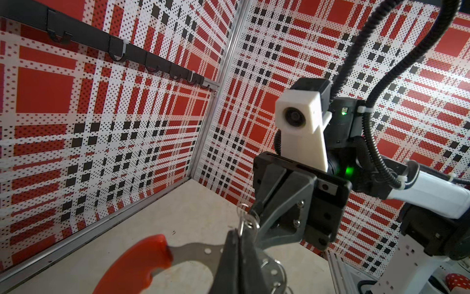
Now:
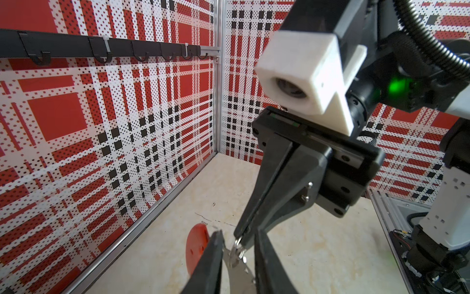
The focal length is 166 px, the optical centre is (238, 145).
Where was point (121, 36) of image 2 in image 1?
[138, 45]
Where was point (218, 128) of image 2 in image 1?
[198, 155]
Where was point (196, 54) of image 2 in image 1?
[199, 82]
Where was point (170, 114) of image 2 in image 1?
[156, 126]
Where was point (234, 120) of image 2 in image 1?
[216, 151]
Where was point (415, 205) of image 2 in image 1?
[365, 275]
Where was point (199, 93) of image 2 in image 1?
[190, 116]
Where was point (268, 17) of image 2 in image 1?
[266, 75]
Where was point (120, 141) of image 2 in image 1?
[95, 137]
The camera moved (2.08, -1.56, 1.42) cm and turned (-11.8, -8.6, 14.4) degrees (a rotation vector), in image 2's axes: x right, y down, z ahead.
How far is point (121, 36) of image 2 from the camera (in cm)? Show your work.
In image 1: (138, 45)
Lens distortion: small, but non-square pixels can throw off triangulation
Depth ≈ 35.9 cm
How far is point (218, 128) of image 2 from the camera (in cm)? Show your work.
In image 1: (198, 155)
Lens distortion: small
Corrected for the turn = (198, 155) rotated by (11.8, 8.6, -14.4) degrees = (223, 128)
Parallax in x = 223 − 218 = 5 px, too small to triangulate
Depth ≈ 87.5 cm
